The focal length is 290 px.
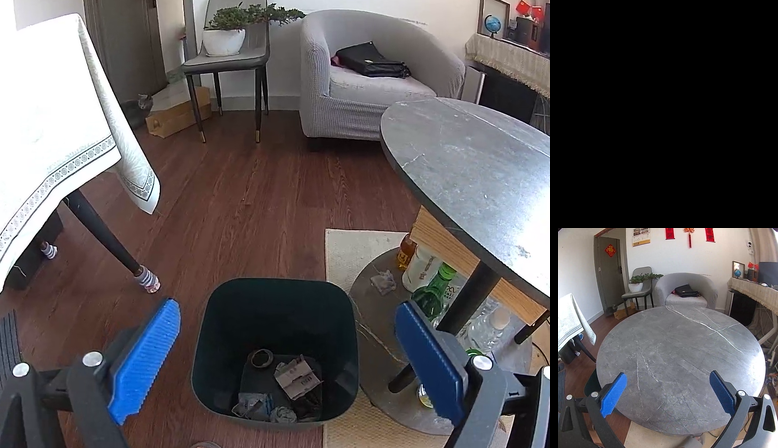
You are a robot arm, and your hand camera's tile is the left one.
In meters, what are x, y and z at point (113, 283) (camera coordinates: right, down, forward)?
(-0.513, 0.189, 0.785)

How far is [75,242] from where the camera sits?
926mm

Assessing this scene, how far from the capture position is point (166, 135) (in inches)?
61.02

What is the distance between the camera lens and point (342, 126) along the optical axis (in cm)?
114.1

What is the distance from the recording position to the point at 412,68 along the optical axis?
1.14 metres

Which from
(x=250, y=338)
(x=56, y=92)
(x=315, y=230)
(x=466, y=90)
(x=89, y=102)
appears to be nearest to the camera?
(x=56, y=92)

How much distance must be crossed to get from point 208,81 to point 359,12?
3.380 ft

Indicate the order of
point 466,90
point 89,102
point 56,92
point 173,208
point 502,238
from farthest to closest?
point 466,90, point 173,208, point 89,102, point 56,92, point 502,238

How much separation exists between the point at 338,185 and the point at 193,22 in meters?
1.35

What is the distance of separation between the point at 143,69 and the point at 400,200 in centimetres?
235.2

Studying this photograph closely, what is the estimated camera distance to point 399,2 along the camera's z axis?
3.789 ft

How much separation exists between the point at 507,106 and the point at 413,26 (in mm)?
735

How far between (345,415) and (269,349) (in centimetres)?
23.1

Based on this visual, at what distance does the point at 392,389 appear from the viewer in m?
0.41

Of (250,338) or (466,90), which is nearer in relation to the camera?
(250,338)

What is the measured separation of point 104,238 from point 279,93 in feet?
4.69

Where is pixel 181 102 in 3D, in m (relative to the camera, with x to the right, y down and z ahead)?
(-0.636, -0.811, 1.726)

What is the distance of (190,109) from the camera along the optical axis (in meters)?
1.60

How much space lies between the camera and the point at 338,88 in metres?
1.02

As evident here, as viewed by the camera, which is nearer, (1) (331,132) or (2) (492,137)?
(2) (492,137)

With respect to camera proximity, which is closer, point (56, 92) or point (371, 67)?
point (56, 92)

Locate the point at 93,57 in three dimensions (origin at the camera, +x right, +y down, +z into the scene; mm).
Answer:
(-315, -282, 351)

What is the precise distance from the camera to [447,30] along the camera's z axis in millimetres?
1191
